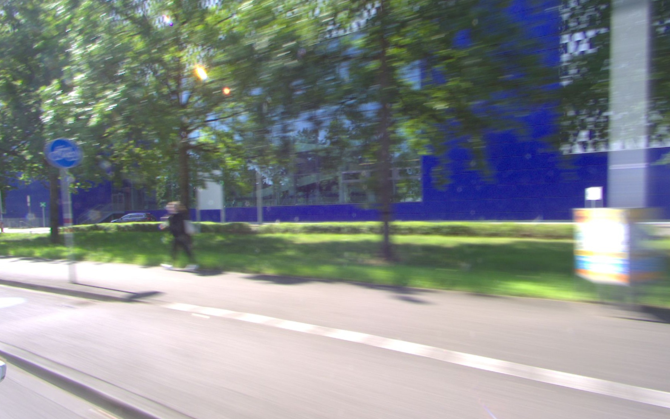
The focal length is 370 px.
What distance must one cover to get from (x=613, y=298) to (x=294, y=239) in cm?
1433

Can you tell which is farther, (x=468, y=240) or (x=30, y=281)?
(x=468, y=240)

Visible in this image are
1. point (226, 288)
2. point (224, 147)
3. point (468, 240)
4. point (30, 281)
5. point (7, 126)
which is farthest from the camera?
point (7, 126)

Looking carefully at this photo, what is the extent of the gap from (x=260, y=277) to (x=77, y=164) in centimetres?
455

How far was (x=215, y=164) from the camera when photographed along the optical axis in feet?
60.5

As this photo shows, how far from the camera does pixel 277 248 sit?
49.3ft

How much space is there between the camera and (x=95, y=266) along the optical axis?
1007 cm

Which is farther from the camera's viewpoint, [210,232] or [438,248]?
[210,232]

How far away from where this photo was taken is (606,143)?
10.8 meters

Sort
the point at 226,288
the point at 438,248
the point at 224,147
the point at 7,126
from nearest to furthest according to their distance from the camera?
the point at 226,288 → the point at 438,248 → the point at 224,147 → the point at 7,126

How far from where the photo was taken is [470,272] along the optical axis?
27.7 ft

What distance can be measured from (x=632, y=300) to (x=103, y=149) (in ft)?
81.5

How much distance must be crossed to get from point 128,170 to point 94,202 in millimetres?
33518

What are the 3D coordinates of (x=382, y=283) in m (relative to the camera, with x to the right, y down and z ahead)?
(0.86, 1.29, 6.68)

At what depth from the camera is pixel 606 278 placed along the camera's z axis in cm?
465

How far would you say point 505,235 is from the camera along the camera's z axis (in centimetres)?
1586

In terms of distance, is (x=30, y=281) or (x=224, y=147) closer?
(x=30, y=281)

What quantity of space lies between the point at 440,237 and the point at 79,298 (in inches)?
526

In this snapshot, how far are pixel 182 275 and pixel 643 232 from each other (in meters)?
8.25

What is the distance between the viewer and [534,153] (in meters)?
27.8

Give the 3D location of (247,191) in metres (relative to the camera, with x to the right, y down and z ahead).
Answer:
(-4.33, -0.84, 18.27)

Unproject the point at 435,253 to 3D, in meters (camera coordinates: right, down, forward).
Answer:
(3.45, 1.46, 12.71)

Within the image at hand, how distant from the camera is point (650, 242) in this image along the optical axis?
4.60 meters
